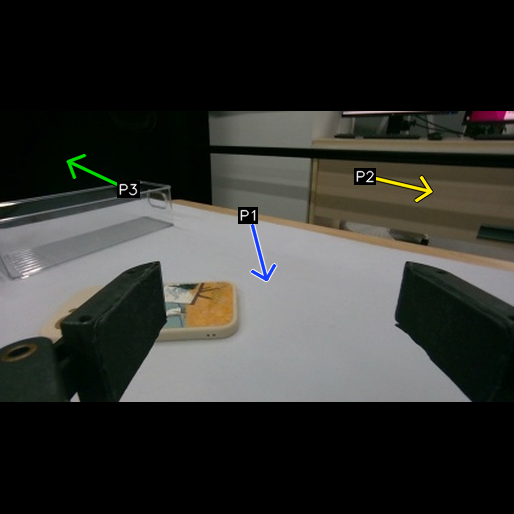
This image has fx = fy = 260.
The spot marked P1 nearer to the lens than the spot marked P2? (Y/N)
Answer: Y
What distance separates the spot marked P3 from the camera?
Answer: 38.8 in
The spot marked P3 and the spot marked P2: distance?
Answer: 61.0 in
